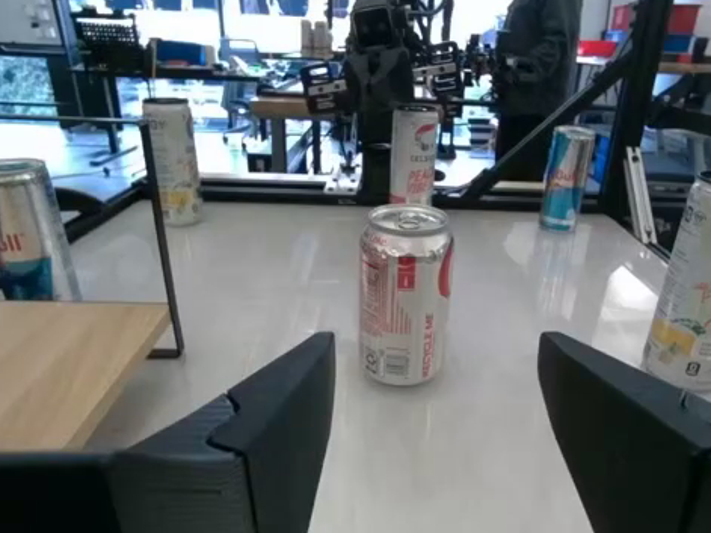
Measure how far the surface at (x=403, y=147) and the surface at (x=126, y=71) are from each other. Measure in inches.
approximately 140.4 in
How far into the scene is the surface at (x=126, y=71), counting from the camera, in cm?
approximately 352.0 cm
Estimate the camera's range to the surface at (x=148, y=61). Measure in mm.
approximately 3461 mm
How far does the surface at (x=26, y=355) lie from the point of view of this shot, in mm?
approximately 310 mm
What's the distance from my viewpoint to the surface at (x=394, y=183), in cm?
approximately 63.4 cm
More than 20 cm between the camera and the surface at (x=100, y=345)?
yes
